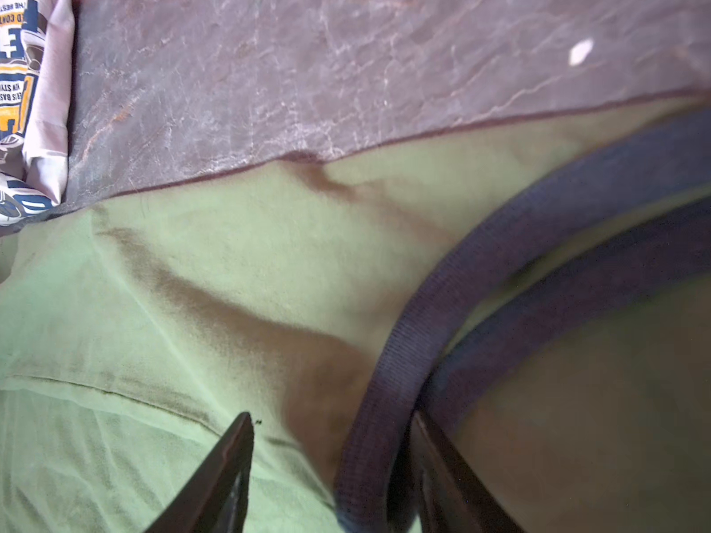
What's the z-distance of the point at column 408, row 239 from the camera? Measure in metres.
roughly 0.122m
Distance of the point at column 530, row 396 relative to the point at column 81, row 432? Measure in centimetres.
roughly 29.4cm
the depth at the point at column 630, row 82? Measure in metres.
roughly 0.099m
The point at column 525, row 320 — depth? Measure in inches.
roughly 3.9in
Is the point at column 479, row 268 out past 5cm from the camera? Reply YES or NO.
YES
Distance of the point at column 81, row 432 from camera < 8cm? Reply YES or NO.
NO
